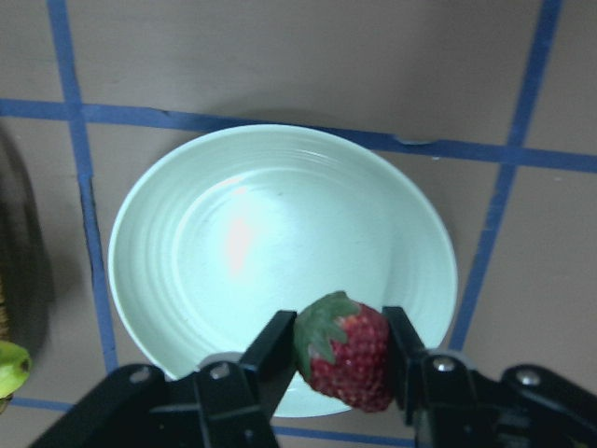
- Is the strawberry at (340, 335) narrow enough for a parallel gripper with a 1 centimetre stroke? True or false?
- false
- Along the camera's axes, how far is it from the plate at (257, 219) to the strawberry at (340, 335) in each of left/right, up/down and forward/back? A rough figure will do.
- 4 centimetres to the right; 3 centimetres down; 12 centimetres back
